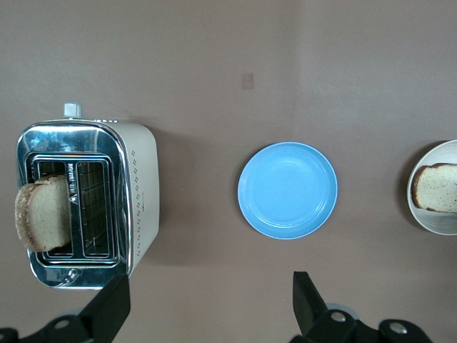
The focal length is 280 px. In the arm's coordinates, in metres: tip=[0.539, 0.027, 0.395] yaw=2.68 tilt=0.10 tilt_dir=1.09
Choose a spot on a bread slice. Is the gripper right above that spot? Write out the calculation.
Bread slice: pixel (41, 207)
Spot straight below the gripper: (225, 168)
Offset right in the picture ~ -0.238 m
Offset up in the picture ~ -0.012 m
Picture right, in the arm's axes = (cos(yaw), sin(yaw)) = (cos(2.68), sin(2.68)) = (-0.895, 0.445)
Picture up, in the arm's axes = (-sin(yaw), cos(yaw)) = (-0.445, -0.895)
Move = offset right * picture right + offset up * picture up = -0.238 * (-0.895, 0.445) + (-0.012) * (-0.445, -0.895) = (0.218, -0.095) m
Goal = tip + move = (0.539, 0.027) + (0.218, -0.095) = (0.757, -0.068) m
Length of the move = sqrt(0.218**2 + (-0.095)**2) = 0.238 m
Lined up (within 0.02 m)? 0.238 >= 0.02, so no
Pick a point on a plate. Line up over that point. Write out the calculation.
Plate: pixel (288, 186)
Spot straight below the gripper: (225, 168)
Offset right in the picture ~ 0.125 m
Offset up in the picture ~ -0.037 m
Picture right, in the arm's axes = (cos(yaw), sin(yaw)) = (cos(2.68), sin(2.68)) = (-0.895, 0.445)
Picture up, in the arm's axes = (-sin(yaw), cos(yaw)) = (-0.445, -0.895)
Move = offset right * picture right + offset up * picture up = 0.125 * (-0.895, 0.445) + (-0.037) * (-0.445, -0.895) = (-0.095, 0.089) m
Goal = tip + move = (0.539, 0.027) + (-0.095, 0.089) = (0.444, 0.116) m
Length of the move = sqrt((-0.095)**2 + 0.089**2) = 0.130 m
Already lined up (within 0.02 m)? 0.130 >= 0.02, so no
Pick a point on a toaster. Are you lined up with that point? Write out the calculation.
Toaster: pixel (105, 157)
Spot straight below the gripper: (225, 168)
Offset right in the picture ~ -0.158 m
Offset up in the picture ~ 0.049 m
Picture right, in the arm's axes = (cos(yaw), sin(yaw)) = (cos(2.68), sin(2.68)) = (-0.895, 0.445)
Picture up, in the arm's axes = (-sin(yaw), cos(yaw)) = (-0.445, -0.895)
Move = offset right * picture right + offset up * picture up = -0.158 * (-0.895, 0.445) + 0.049 * (-0.445, -0.895) = (0.120, -0.114) m
Goal = tip + move = (0.539, 0.027) + (0.120, -0.114) = (0.659, -0.087) m
Length of the move = sqrt(0.120**2 + (-0.114)**2) = 0.166 m
Lined up (within 0.02 m)? 0.166 >= 0.02, so no
